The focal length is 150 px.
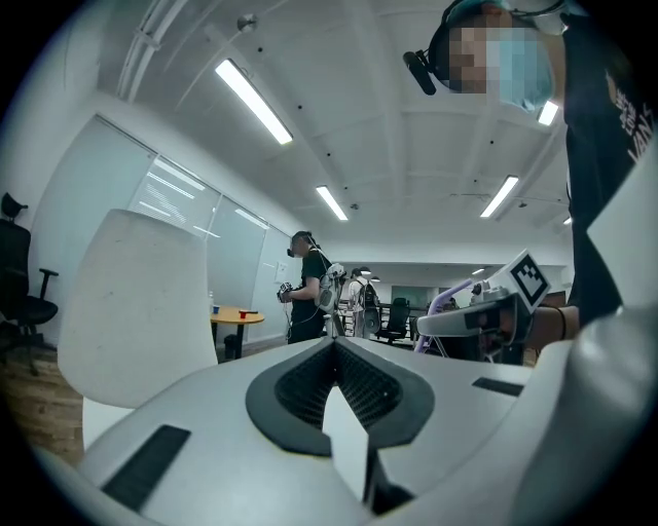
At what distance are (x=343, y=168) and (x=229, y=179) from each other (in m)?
2.27

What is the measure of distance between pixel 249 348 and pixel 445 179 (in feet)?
17.13

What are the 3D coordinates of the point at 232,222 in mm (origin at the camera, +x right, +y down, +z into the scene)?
(-1595, -645, 2262)

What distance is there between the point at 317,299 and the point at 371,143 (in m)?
2.88

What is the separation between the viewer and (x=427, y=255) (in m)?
3.71

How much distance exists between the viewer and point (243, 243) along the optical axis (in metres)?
2.46

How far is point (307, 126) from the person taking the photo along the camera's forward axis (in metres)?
2.16

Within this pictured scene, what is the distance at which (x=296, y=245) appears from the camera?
1341 mm

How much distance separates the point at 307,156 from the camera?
8.593 ft

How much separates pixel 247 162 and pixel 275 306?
2.91m

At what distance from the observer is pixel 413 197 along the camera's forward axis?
11.001 ft

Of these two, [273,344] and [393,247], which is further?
[393,247]

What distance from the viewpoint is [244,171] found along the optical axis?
7.702 feet

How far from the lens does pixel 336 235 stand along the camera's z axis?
479.2 centimetres

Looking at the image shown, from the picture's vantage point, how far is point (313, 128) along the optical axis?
7.213 feet

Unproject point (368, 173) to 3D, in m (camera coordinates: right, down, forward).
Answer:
(0.846, -1.961, 3.103)

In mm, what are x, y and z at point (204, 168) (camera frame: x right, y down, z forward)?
(-1843, -1359, 1693)

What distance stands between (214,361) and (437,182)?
4.23 metres

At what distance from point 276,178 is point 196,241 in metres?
3.59

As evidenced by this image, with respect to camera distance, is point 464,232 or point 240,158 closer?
point 240,158

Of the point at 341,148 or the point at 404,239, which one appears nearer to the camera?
the point at 341,148
